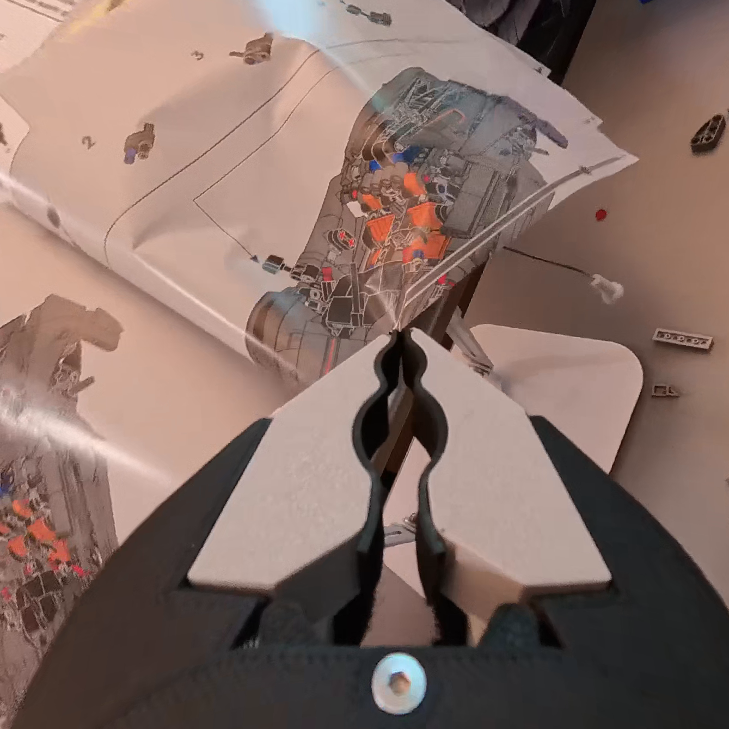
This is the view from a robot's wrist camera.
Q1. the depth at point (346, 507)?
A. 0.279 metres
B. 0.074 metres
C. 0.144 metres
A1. B

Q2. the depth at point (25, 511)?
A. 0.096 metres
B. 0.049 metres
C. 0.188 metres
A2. C

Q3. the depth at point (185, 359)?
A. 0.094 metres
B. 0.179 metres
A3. B

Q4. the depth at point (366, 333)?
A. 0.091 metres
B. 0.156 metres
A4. B

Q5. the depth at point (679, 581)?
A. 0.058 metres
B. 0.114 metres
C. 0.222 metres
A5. A

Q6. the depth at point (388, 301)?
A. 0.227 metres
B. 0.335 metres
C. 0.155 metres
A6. C

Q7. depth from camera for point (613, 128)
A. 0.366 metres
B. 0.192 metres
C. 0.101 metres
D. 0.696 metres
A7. A

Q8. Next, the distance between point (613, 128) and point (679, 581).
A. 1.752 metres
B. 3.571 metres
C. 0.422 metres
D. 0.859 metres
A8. C

